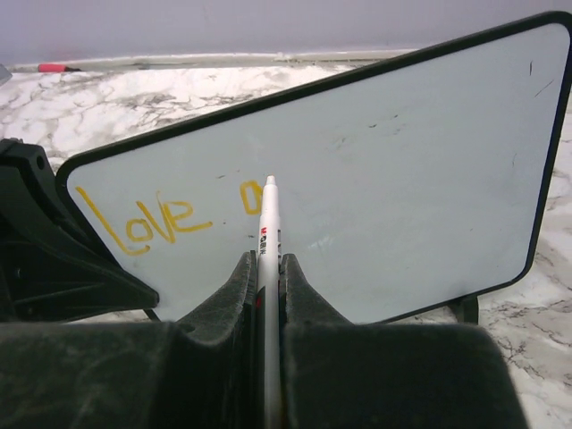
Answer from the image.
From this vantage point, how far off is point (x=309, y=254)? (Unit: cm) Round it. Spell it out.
twenty-four centimetres
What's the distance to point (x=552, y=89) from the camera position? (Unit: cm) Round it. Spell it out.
twenty centimetres
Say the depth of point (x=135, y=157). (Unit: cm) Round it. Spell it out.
eighteen centimetres
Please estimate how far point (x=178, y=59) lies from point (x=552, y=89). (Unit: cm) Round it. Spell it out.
fifty-six centimetres
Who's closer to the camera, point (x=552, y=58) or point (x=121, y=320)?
point (x=552, y=58)
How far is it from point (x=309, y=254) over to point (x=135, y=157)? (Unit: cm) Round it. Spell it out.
twelve centimetres
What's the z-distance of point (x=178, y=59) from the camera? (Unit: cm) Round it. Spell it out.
fifty-nine centimetres
